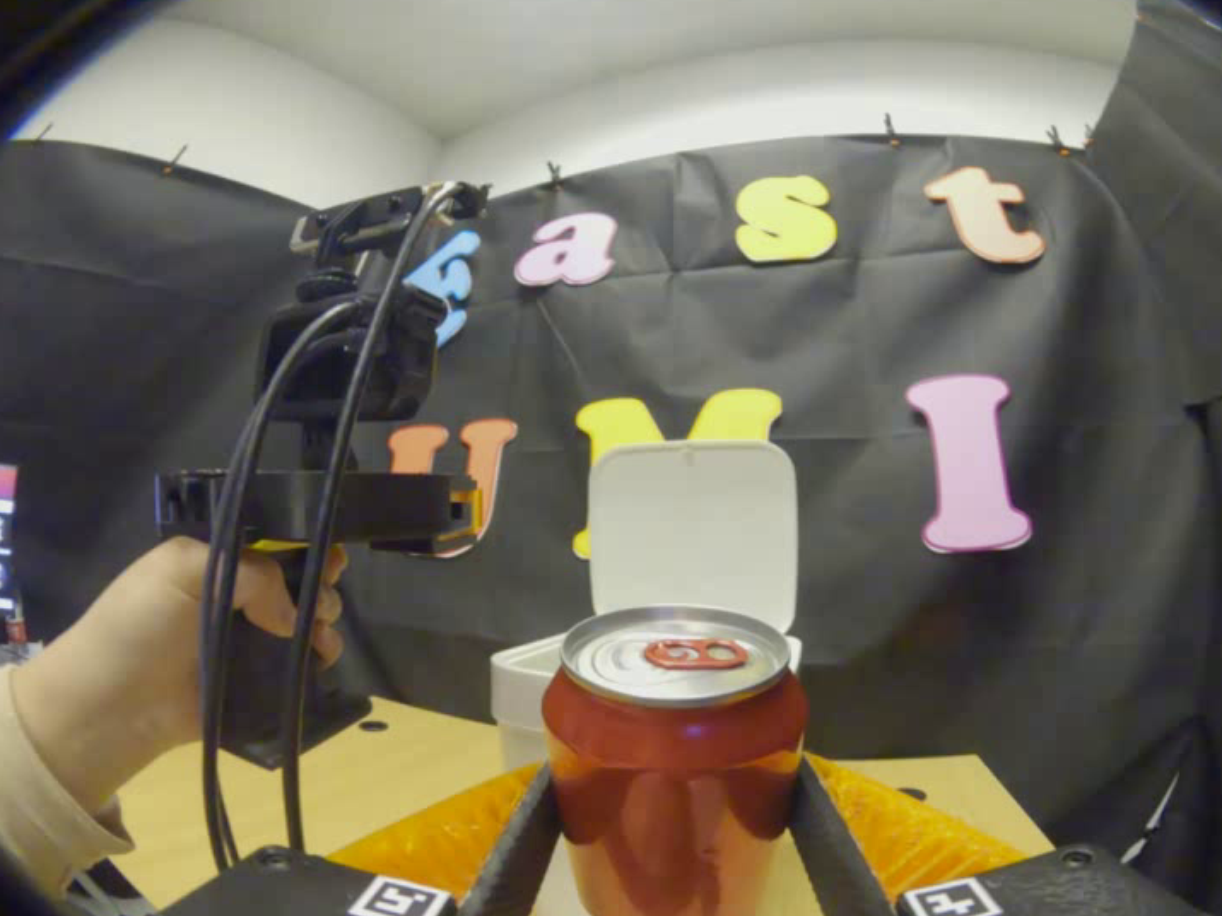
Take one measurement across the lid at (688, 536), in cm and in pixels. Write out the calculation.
Physical size ≈ 19.2 cm
Opposite edges: (592, 536), (797, 536)
Size in pixels = 797 − 592 = 205 px
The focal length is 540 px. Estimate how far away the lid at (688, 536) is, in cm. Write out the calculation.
Distance from the camera = focal length × physical size ÷ size in pixels = 540 × 19.2 ÷ 205 = 50.6 cm
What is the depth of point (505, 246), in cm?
104.5
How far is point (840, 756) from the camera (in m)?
0.753
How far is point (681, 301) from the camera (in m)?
0.907
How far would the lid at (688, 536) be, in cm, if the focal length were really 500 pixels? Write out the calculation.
Distance from the camera = focal length × physical size ÷ size in pixels = 500 × 19.2 ÷ 205 = 46.8 cm
